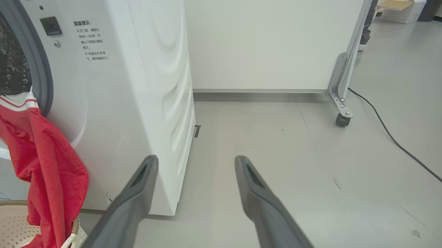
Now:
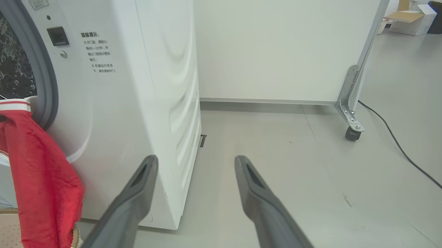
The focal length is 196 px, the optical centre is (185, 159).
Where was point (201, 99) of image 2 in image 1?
[194, 90]
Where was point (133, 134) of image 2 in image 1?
[128, 121]
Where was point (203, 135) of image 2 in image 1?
[197, 126]
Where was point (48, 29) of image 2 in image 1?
[41, 19]
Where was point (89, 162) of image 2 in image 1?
[86, 148]
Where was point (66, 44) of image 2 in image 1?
[59, 33]
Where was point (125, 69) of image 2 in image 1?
[118, 57]
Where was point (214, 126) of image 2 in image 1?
[208, 117]
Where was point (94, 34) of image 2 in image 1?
[86, 22]
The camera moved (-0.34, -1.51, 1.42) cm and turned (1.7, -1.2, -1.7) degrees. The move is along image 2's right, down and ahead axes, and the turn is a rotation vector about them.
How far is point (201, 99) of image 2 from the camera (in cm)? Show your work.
Same point in image 1: (194, 90)
Lens distortion: small
Corrected for the turn = (194, 90) rotated by (-1.7, 1.2, 1.7) degrees = (200, 97)
Disparity in y = 97 - 99 = -2 px, too small to triangulate
Depth by eye ≈ 90.3 cm
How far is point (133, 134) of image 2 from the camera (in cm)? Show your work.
Same point in image 1: (128, 121)
Lens distortion: small
Corrected for the turn = (128, 121) rotated by (-1.7, 1.2, 1.7) degrees = (134, 126)
Disparity in y = 126 - 134 = -8 px, too small to triangulate
Depth by eye ≈ 29.8 cm
